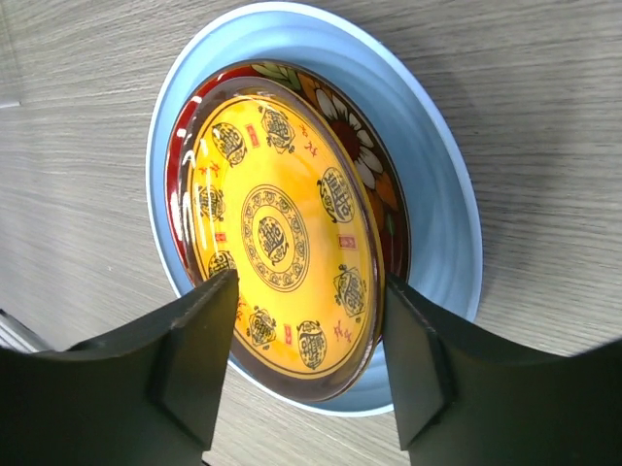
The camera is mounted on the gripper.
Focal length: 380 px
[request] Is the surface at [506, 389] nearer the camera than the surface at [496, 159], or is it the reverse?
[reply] the surface at [506, 389]
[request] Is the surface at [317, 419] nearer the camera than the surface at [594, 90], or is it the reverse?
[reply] the surface at [594, 90]
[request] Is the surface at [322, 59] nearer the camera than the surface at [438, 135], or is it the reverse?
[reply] the surface at [438, 135]
